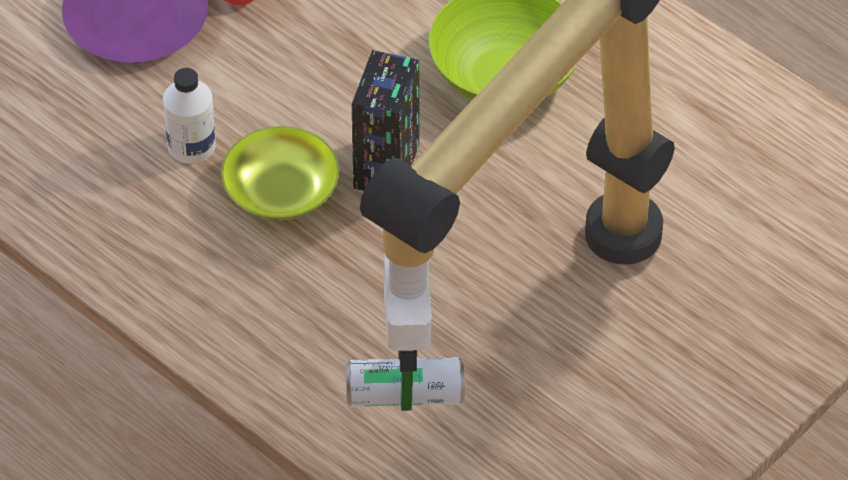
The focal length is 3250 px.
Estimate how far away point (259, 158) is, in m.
4.10
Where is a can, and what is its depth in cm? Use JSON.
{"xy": [387, 382], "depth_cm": 367.7}
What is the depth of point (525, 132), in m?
4.14
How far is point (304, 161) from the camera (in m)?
4.10
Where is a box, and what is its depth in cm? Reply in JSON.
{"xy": [385, 114], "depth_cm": 394.8}
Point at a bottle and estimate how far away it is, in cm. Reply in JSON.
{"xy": [189, 118], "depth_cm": 403.6}
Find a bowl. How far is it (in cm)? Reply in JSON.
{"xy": [280, 172], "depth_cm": 409.2}
